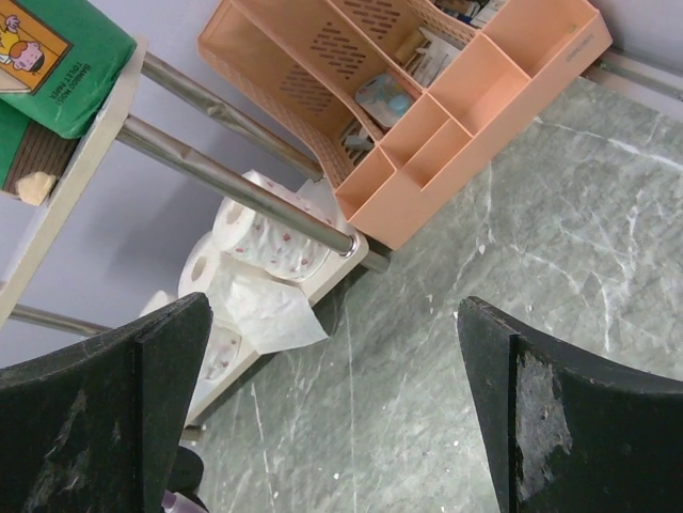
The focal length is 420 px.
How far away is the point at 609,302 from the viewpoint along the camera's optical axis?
1.103 ft

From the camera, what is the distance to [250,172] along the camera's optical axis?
0.510 m

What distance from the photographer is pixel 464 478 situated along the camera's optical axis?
1.201ft

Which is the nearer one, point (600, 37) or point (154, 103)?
point (600, 37)

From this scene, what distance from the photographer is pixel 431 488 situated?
385mm

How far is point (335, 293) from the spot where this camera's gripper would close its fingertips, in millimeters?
445

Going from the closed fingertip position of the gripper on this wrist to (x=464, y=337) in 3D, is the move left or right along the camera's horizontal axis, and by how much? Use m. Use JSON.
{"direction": "right", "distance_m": 0.042}

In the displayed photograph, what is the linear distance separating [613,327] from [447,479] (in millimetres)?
194

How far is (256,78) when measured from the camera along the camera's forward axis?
64.0 cm

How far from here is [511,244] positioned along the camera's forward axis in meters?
0.422

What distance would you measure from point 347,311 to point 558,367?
0.482m

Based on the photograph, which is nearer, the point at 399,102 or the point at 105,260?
the point at 399,102

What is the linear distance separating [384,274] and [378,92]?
0.303 meters

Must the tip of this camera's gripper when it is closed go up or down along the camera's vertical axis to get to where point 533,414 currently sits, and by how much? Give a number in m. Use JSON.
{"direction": "down", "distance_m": 0.019}

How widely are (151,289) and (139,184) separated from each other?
0.798 ft

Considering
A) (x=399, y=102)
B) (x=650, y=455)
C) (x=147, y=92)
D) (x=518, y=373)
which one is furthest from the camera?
(x=147, y=92)

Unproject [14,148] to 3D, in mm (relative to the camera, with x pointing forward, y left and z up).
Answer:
(384, 310, 97)

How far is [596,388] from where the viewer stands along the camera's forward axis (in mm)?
71

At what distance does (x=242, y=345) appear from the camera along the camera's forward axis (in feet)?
1.943

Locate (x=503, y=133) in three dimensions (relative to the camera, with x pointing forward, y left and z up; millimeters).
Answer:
(462, -170, 133)

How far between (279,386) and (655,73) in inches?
22.74

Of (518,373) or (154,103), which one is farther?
(154,103)

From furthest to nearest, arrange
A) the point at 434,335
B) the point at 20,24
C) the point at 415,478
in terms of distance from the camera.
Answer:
the point at 434,335 → the point at 415,478 → the point at 20,24

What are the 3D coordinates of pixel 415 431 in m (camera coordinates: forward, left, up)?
(0.419, -0.066, -0.178)

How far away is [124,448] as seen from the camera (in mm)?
90

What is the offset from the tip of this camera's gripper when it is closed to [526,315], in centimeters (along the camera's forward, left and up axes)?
(23.3, -16.5, -4.0)

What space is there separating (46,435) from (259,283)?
0.471m
